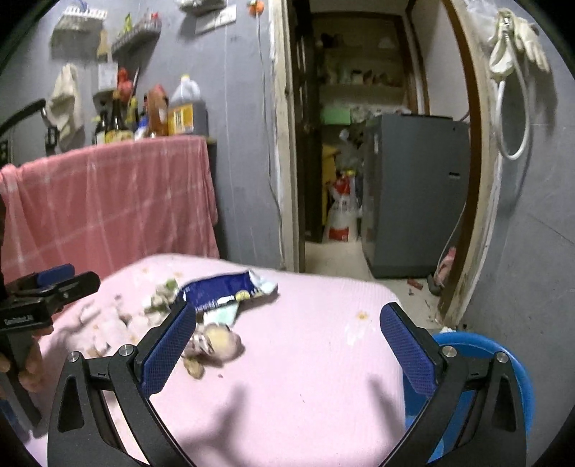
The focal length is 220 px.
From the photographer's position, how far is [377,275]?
3.703ft

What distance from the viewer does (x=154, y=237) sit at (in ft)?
1.50

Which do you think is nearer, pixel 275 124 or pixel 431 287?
pixel 275 124

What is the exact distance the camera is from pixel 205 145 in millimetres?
602

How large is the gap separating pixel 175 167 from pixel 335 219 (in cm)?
126.6

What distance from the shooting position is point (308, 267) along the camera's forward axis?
1329 millimetres

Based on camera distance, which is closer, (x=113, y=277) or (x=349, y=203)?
(x=113, y=277)

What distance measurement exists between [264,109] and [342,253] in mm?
1082

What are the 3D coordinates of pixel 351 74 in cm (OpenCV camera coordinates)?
(56.4, -141.2, 144.0)

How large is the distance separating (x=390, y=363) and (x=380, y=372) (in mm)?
17

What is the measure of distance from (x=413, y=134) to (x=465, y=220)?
44.5 cm

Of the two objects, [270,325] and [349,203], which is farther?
[349,203]

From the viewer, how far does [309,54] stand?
1.11 metres

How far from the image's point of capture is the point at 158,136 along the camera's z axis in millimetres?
575

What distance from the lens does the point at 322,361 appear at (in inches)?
6.83

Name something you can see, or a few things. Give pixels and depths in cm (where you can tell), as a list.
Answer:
- blue bin [522, 383]
- open doorway [359, 143]: 135.3 cm
- blue snack wrapper [219, 289]: 24.7 cm
- brownish crumpled wad [213, 345]: 18.1 cm
- pink checked cloth [115, 200]: 33.7 cm
- pink flowered cloth [306, 341]: 19.9 cm

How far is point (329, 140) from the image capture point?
1500mm

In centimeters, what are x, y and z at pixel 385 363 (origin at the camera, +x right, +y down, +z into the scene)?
(9.0, 11.1, 16.2)
